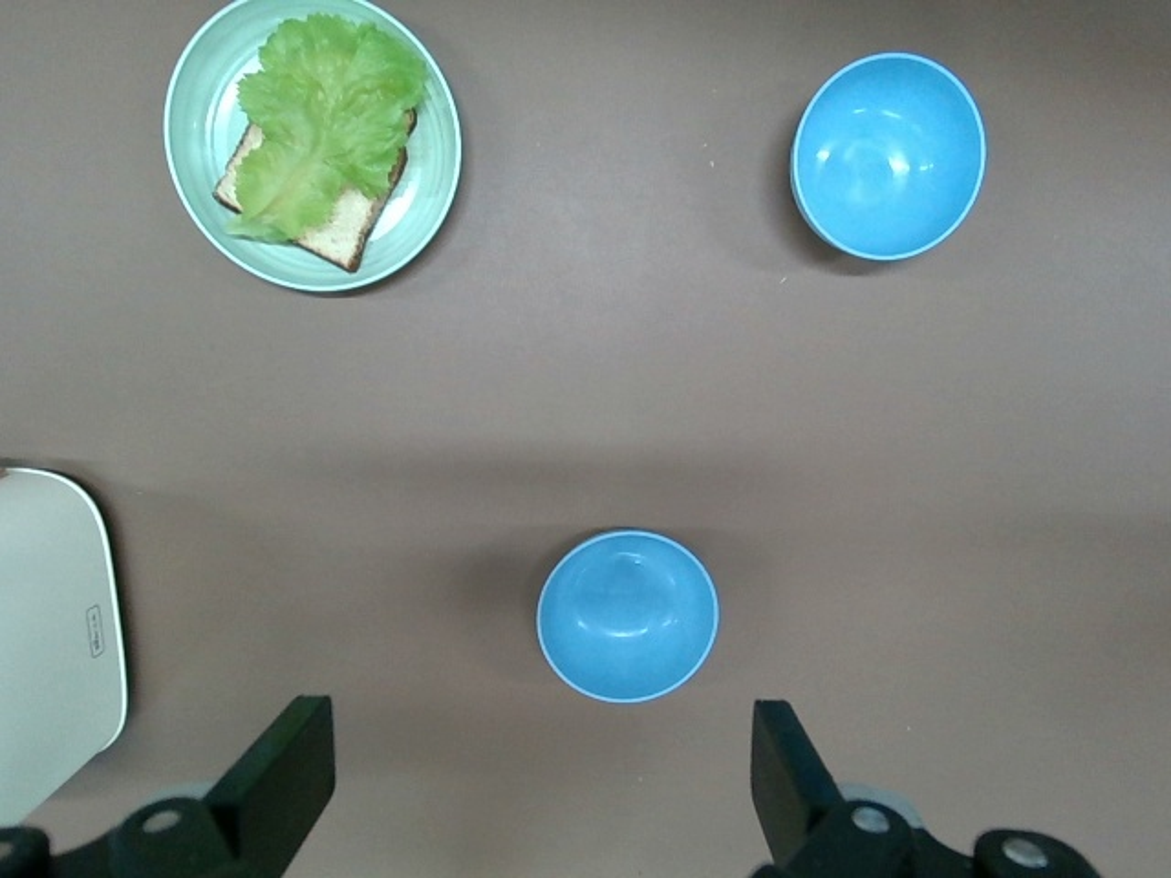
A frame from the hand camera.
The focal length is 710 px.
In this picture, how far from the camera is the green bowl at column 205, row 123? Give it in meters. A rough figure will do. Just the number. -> 0.49
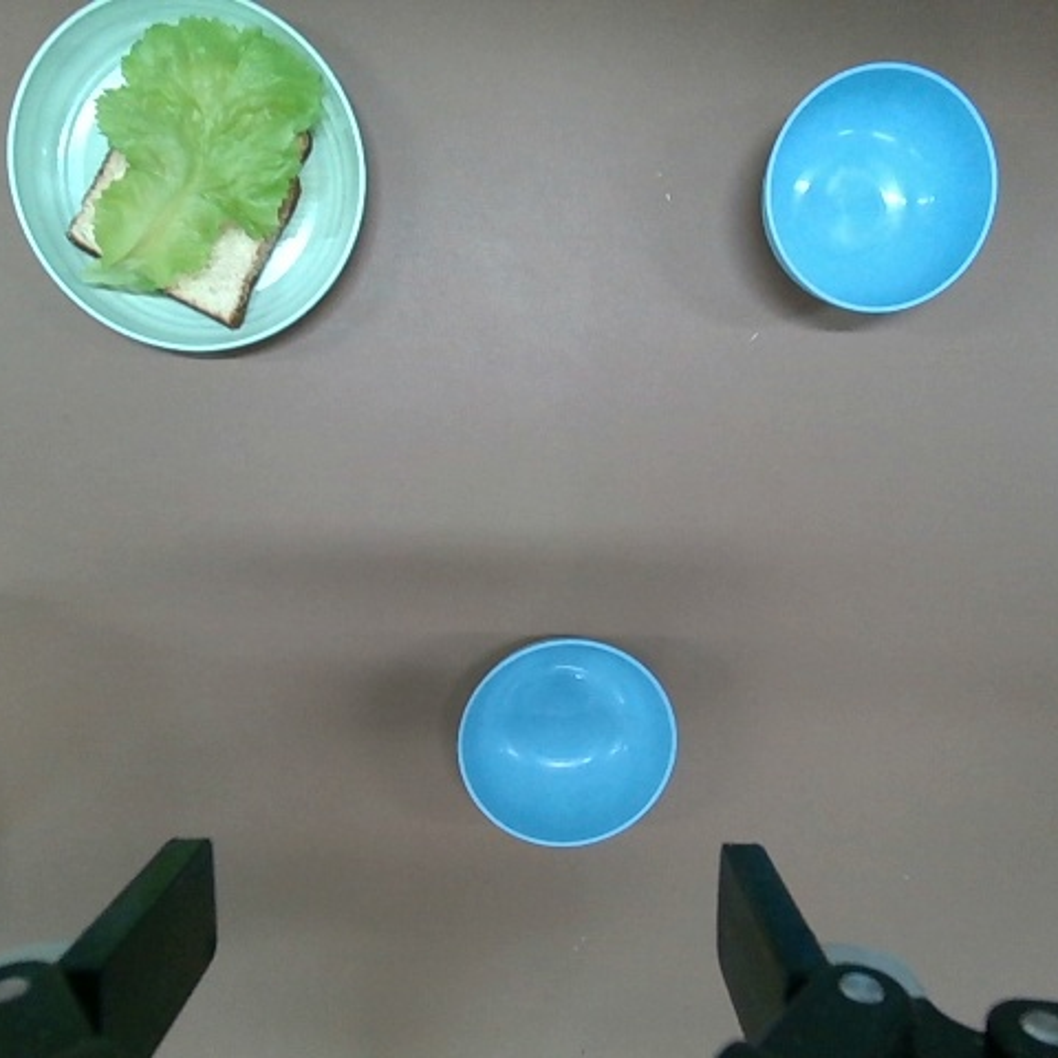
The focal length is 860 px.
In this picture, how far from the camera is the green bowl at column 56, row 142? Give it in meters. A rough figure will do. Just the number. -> 0.49
